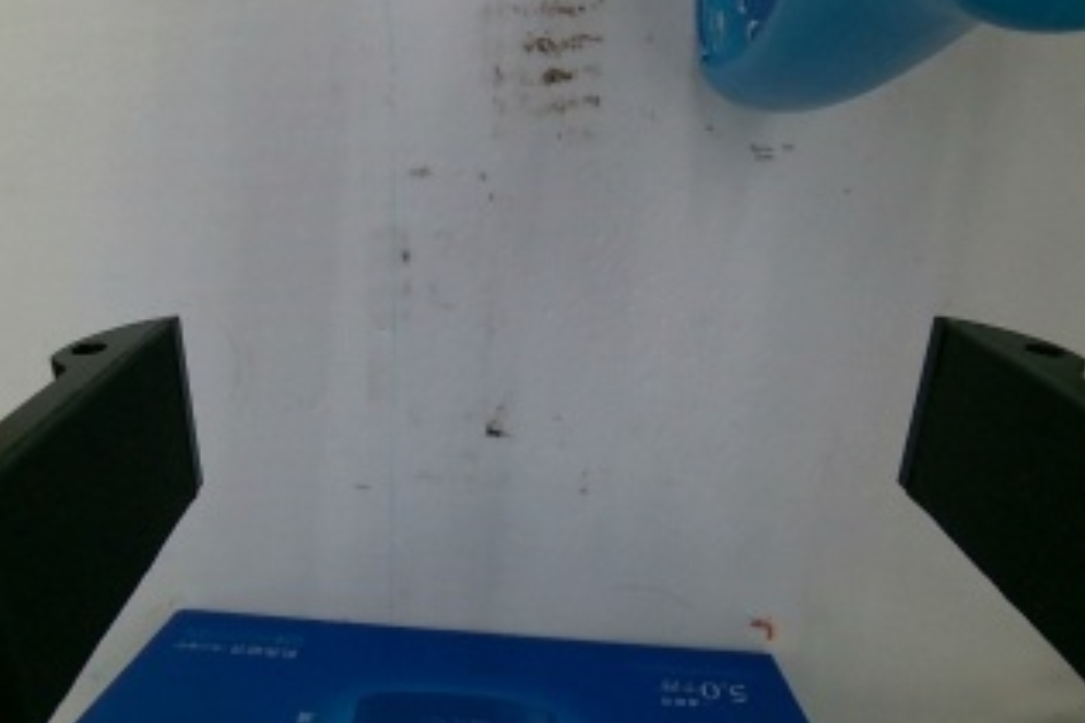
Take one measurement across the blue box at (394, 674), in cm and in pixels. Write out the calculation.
Actual size ≈ 24.4 cm
Edges: (125, 674), (780, 674)
Size in the image = 780 - 125 = 655 px
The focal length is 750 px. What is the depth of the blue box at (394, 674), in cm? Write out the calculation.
Depth = focal length * actual size / size in the image = 750 * 24.4 / 655 = 27.9 cm
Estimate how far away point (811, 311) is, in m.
0.28
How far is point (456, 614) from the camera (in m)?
0.31
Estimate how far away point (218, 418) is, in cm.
29.8
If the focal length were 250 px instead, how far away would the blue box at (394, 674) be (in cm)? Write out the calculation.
Depth = focal length * actual size / size in the image = 250 * 24.4 / 655 = 9.3 cm
